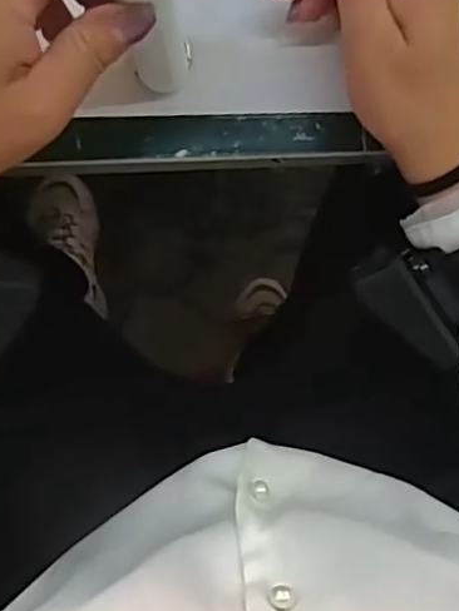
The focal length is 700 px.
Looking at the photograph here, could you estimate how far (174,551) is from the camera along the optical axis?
10.90 inches

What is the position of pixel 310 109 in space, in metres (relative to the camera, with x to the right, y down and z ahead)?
(0.043, -0.101, 0.358)

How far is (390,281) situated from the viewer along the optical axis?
1.114 ft

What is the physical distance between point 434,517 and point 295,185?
2.615 feet

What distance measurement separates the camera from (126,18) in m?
0.27

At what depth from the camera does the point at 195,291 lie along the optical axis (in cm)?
105.8

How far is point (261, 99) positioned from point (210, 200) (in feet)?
2.26

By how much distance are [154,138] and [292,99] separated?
0.241ft

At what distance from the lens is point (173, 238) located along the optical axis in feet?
3.40

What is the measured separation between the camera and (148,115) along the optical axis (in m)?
0.35

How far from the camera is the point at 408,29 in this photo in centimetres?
28.5

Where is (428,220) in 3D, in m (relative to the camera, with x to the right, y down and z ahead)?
(0.094, -0.040, 0.321)

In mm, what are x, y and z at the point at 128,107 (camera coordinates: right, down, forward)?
(-48, -98, 350)

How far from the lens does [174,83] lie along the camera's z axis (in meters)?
0.35

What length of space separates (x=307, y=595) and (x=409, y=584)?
0.04m

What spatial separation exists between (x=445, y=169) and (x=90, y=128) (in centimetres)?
17.3

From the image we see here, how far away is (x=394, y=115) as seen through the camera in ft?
0.97
